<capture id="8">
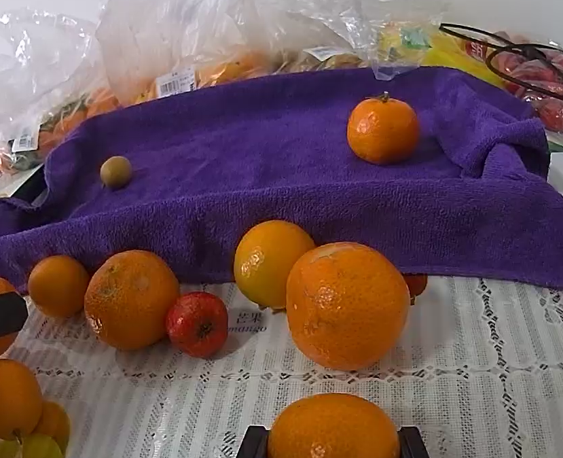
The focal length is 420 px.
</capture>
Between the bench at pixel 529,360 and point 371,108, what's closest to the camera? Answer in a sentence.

Comparing how far the bench at pixel 529,360 and point 371,108 are from the camera, the nearer is the bench at pixel 529,360.

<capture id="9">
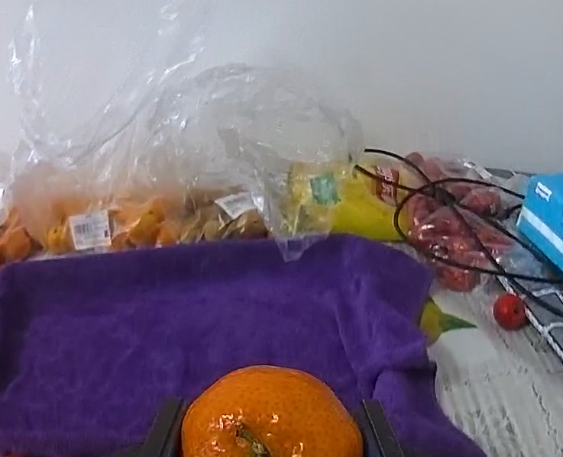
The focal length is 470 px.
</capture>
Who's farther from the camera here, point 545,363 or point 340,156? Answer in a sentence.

Between point 545,363 and point 340,156, the object deeper in the scene is point 340,156.

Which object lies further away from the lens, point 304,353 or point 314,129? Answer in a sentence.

Measured from the camera, the farther of point 304,353 and point 314,129 is point 314,129.

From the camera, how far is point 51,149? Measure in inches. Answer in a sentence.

The estimated depth of point 51,149 from the camera is 11.5 in.

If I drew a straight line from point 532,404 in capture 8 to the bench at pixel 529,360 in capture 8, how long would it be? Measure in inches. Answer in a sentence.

distance from point 532,404 in capture 8 to the bench at pixel 529,360 in capture 8 is roughly 0.7 in

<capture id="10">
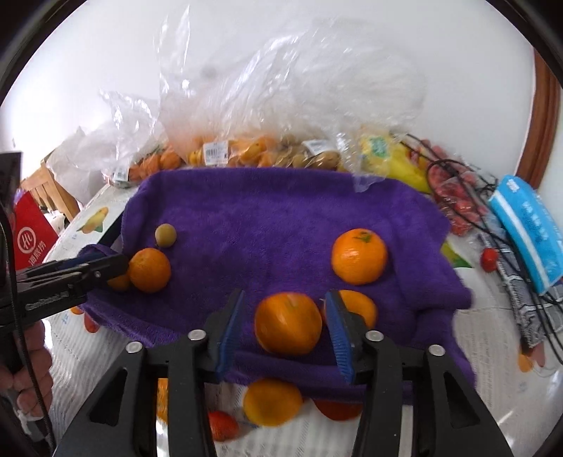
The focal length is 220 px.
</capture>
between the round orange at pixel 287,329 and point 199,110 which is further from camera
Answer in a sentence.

Seen from the camera, of the round orange at pixel 287,329 and point 199,110 the further one is point 199,110.

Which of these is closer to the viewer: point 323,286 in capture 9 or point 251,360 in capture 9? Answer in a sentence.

Of point 251,360 in capture 9 and point 323,286 in capture 9, the one nearer the lens is point 251,360 in capture 9.

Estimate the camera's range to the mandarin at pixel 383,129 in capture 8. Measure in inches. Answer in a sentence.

The z-distance from the camera to the mandarin at pixel 383,129 in capture 8 is 9.1 in.

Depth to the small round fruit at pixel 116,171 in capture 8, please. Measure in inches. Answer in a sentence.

The z-distance from the camera to the small round fruit at pixel 116,171 in capture 8 is 11.4 in.

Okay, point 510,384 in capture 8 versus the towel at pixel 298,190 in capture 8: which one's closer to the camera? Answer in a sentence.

For point 510,384 in capture 8 versus the towel at pixel 298,190 in capture 8, closer to the camera is point 510,384 in capture 8.

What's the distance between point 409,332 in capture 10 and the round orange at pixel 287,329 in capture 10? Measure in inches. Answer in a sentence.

The vector from point 409,332 in capture 10 to the round orange at pixel 287,329 in capture 10 has a length of 3.7 in.

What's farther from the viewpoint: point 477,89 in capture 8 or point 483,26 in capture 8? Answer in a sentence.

Comparing point 477,89 in capture 8 with point 483,26 in capture 8, the object at greater depth is point 483,26 in capture 8.

